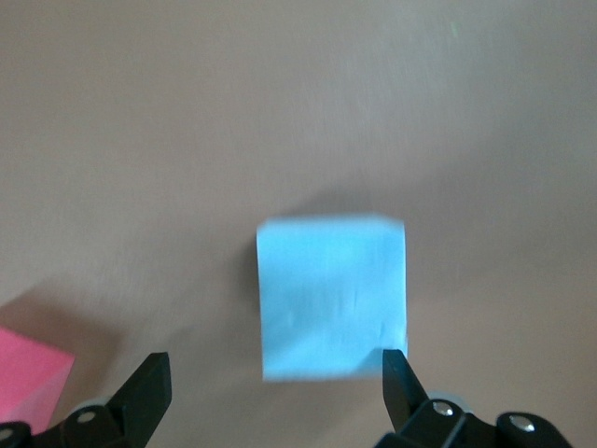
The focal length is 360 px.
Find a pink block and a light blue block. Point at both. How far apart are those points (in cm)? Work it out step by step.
Pink block: pixel (34, 368), depth ≈ 19.7 cm
Light blue block: pixel (332, 273), depth ≈ 14.4 cm
Offset in the image plane ≈ 17.1 cm
Depth offset = 19.7 - 14.4 = 5.3 cm
Total distance = √(offset in the image plane² + depth offset²) = √(17.1² + 5.3²) = 17.9 cm
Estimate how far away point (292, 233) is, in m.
0.147
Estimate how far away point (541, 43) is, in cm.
19.2
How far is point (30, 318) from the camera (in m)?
0.202
